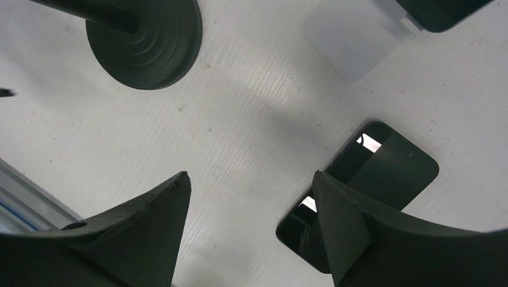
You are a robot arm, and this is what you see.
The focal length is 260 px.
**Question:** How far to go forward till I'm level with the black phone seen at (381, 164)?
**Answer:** For the fingertips to be even with the black phone seen at (381, 164), the arm must advance 4.6 cm.

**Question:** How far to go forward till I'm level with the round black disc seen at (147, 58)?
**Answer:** For the fingertips to be even with the round black disc seen at (147, 58), the arm must advance 13.1 cm.

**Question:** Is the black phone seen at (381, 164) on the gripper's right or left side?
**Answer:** With the gripper as reference, the black phone seen at (381, 164) sits to the right.

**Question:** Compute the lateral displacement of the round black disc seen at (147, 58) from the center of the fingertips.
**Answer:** For the fingers to line up with the round black disc seen at (147, 58), the hand should shift 9.7 cm to the left.

